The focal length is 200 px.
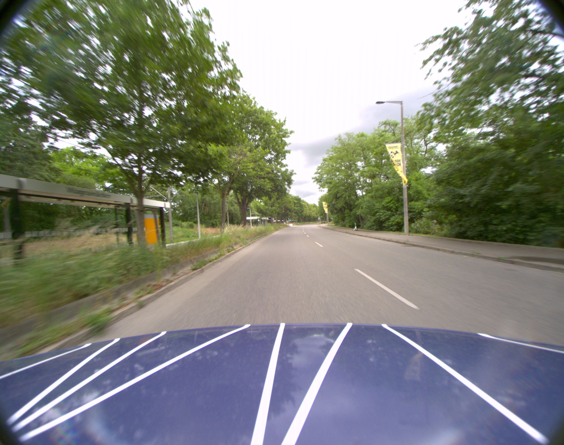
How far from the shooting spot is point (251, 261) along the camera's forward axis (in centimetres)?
887

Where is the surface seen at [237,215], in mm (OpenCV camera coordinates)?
(-14748, -3134, 64292)

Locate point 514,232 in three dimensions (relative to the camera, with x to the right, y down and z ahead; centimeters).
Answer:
(1016, 35, 868)

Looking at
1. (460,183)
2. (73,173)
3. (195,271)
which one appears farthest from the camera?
(73,173)

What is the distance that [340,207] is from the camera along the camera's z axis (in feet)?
105

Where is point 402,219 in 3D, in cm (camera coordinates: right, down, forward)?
(1147, -46, 1903)

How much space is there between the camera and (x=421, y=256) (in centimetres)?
872

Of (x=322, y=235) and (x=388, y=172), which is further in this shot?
(x=388, y=172)

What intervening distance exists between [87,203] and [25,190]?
177cm

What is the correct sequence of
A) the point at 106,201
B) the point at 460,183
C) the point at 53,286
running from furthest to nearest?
the point at 460,183 > the point at 106,201 > the point at 53,286

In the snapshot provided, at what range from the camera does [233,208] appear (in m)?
62.3

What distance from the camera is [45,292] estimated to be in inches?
113

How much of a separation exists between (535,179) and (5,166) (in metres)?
32.9

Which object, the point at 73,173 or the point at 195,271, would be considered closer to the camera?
the point at 195,271

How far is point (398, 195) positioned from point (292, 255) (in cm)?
1457

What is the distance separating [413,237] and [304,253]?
9820mm

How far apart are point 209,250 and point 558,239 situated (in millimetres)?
13786

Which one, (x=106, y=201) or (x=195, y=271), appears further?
(x=106, y=201)

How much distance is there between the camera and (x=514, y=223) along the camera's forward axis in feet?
28.1

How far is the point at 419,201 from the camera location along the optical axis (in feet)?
59.6

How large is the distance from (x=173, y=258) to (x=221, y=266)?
226 centimetres

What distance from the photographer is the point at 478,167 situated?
1021cm

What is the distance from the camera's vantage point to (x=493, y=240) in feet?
31.9
